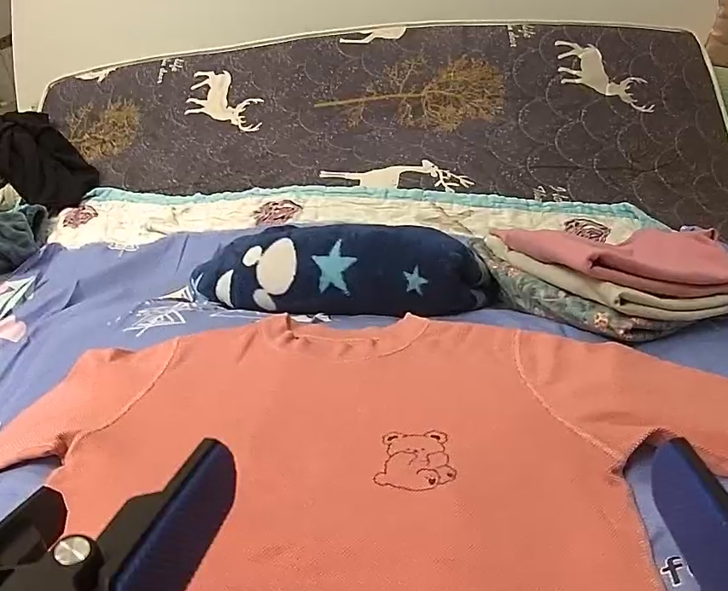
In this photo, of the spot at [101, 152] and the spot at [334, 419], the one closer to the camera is the spot at [334, 419].
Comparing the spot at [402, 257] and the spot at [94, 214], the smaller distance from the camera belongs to the spot at [402, 257].
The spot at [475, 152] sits 110.6 centimetres from the camera.
